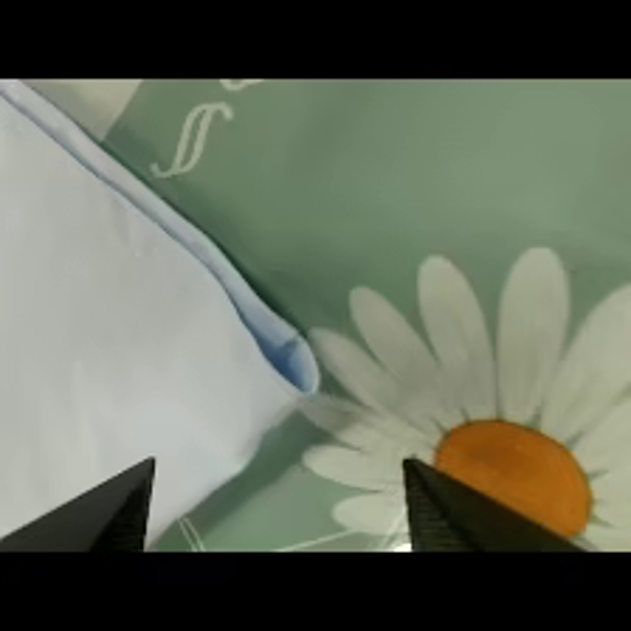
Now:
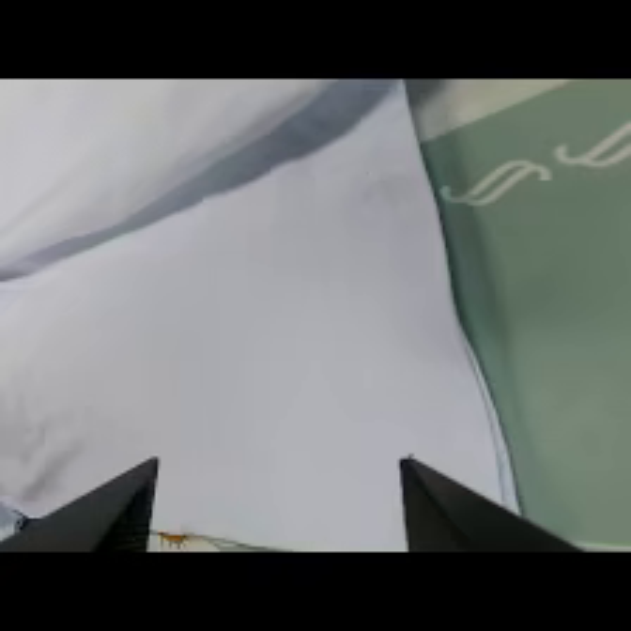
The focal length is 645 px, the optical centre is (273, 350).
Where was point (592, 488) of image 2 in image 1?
[305, 484]
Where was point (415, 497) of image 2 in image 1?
on the gripper
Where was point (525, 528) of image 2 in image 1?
on the gripper
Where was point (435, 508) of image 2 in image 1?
on the gripper
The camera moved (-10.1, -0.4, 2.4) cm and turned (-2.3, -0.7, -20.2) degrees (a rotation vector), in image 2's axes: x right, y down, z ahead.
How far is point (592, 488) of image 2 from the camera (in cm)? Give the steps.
Match in image 1: (305, 484)
Lens distortion: small
Without the rotation = (305, 484) rotated by (2.3, 0.7, 20.2) degrees = (269, 462)
Shift in x = 269 − 592 = -323 px
Pixels from centre = 269 − 273 = -4 px
Depth = (focal length × move right − pixels from centre × move ahead) ÷ shift = (645 × (-10.1) − (-4) × 2.4) ÷ (-323) = (-6514.5 − (-9.6)) ÷ (-323) = -6504.9 ÷ (-323) = 20.1 cm
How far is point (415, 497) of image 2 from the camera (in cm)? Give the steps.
Match in image 1: it moves with the camera, so can't triangulate
Estimated depth ≈ 18.1 cm
